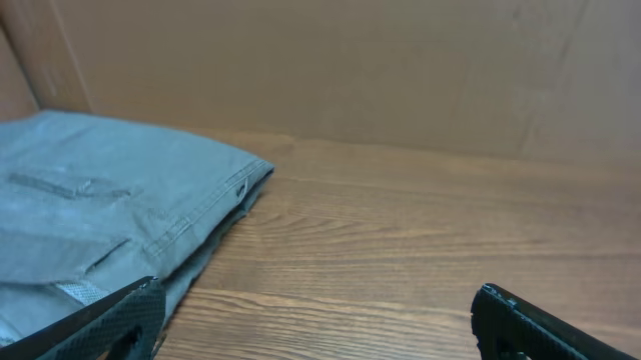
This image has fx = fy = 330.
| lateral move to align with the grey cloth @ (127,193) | 18 centimetres left |
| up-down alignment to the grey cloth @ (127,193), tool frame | 7 centimetres down |
